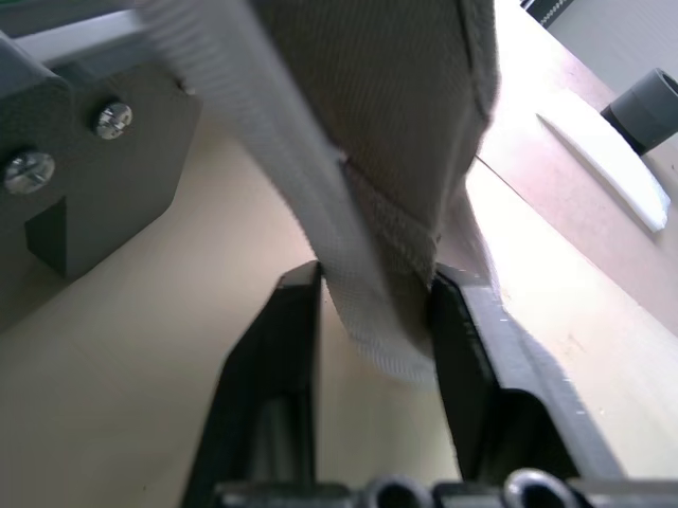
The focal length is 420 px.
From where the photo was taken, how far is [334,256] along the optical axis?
7.8 cm

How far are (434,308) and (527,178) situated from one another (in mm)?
244

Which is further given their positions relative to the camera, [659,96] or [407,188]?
[659,96]

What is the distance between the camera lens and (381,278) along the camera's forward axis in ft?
0.256

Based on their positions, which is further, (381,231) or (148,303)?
(148,303)

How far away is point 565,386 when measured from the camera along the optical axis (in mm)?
61

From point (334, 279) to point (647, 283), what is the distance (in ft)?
1.002

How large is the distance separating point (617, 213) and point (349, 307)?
0.338 meters

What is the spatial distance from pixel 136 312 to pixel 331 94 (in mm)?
85

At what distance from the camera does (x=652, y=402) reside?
21.3 centimetres

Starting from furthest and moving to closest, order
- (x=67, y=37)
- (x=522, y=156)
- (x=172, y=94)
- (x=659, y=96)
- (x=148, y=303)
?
1. (x=659, y=96)
2. (x=522, y=156)
3. (x=148, y=303)
4. (x=172, y=94)
5. (x=67, y=37)

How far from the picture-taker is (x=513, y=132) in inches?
12.53

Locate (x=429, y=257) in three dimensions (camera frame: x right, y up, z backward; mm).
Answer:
(18, 0, -80)

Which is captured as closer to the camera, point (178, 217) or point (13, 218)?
point (13, 218)

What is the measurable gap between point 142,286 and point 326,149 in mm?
82

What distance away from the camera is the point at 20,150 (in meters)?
0.064

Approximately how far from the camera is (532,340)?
0.066 m

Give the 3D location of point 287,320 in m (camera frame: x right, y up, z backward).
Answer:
(-0.008, -0.011, -0.069)

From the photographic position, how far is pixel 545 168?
1.026ft

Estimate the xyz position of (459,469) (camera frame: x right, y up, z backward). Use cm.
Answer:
(2.1, -3.8, -7.3)

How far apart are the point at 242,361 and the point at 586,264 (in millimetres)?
266

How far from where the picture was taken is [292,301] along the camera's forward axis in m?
0.073

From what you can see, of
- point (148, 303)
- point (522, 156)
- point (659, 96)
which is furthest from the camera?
point (659, 96)
